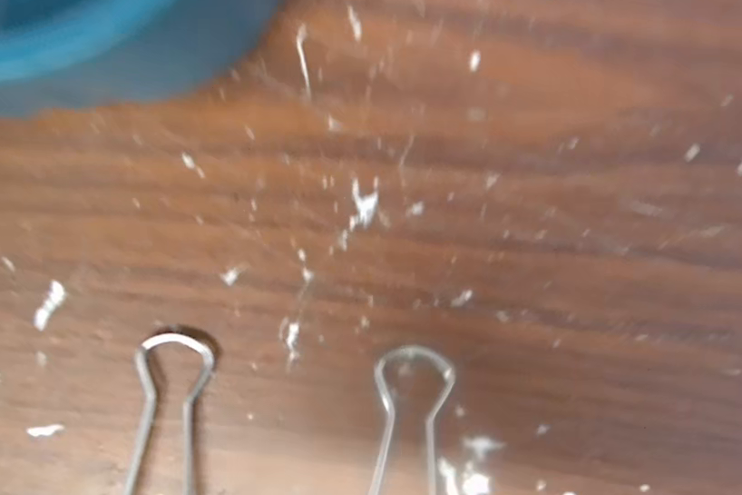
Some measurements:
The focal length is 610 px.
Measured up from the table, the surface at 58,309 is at 0.0 inches.
